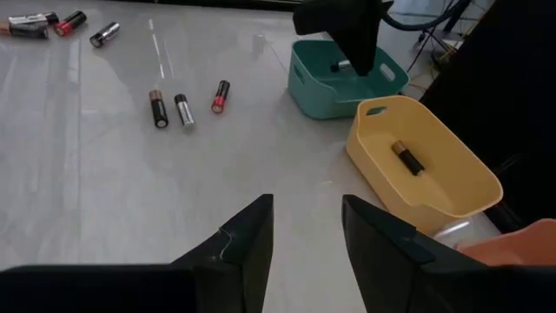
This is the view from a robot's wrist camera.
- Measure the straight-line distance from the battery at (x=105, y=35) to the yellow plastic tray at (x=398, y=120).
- around 39.7 centimeters
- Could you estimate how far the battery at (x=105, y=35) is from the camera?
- around 36.5 centimeters
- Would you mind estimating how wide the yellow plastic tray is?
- around 16.1 centimeters
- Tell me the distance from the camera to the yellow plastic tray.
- around 35.9 centimeters
